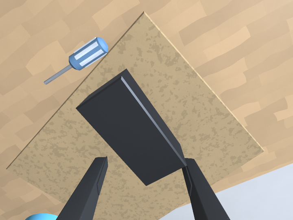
the block seen at (133, 128) → the box seen at (175, 105) length = 36 millimetres
the screwdriver seen at (84, 56) → point (84, 64) length = 8 millimetres
point (136, 207) → point (290, 103) length = 217 millimetres
